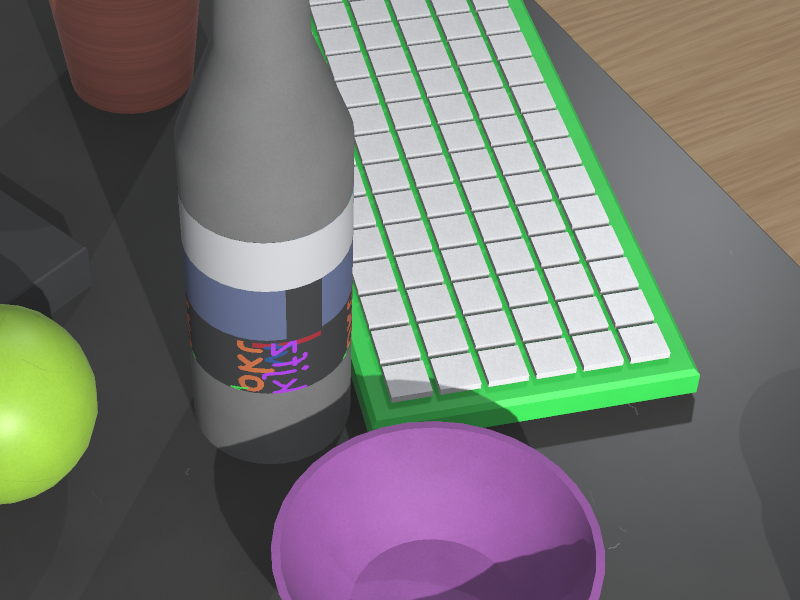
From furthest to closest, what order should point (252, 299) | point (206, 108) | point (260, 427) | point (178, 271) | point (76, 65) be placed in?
1. point (76, 65)
2. point (178, 271)
3. point (260, 427)
4. point (252, 299)
5. point (206, 108)

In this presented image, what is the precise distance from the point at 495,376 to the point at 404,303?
0.175 feet

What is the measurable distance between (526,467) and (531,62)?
25.0 centimetres

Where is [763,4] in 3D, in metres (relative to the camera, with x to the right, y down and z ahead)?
(0.392, -0.319, 1.987)

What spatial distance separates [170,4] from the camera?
31.06 inches

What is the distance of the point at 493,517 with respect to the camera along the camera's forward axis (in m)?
0.660

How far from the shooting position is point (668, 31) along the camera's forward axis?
1949 mm

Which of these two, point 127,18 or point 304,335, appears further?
point 127,18

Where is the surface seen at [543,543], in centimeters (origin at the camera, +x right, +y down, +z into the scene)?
(5.0, 8.6, 64.8)

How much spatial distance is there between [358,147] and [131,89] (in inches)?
4.25

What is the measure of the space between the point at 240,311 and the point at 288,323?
1.7 centimetres

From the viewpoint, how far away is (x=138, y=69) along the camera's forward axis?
0.809 metres

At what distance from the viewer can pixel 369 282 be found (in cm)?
73.6

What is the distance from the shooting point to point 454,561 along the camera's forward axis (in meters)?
0.657

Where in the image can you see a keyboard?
[484, 226]

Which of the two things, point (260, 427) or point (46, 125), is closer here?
point (260, 427)

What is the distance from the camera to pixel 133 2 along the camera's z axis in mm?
778

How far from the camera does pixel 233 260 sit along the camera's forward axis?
0.616 metres
